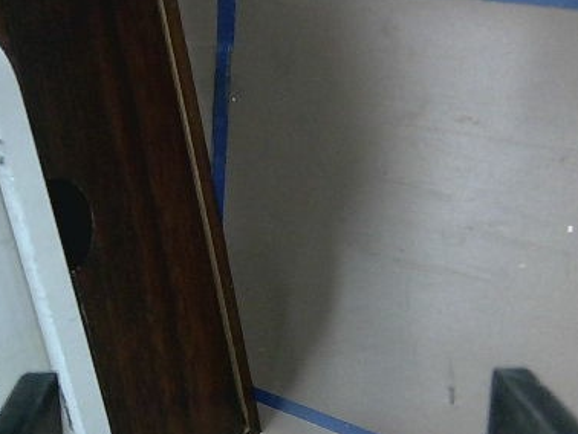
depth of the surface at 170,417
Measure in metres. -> Depth: 0.343 m.
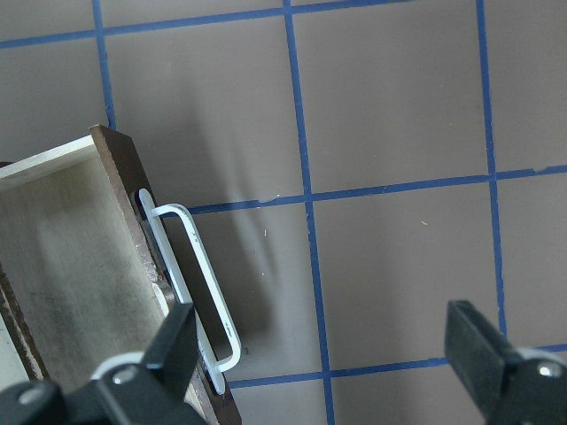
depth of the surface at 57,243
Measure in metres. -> Depth: 0.411 m.
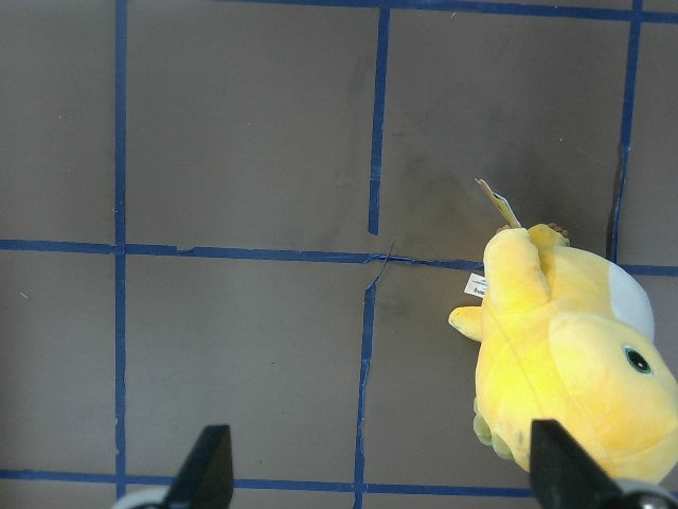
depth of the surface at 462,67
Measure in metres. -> Depth: 0.456 m.
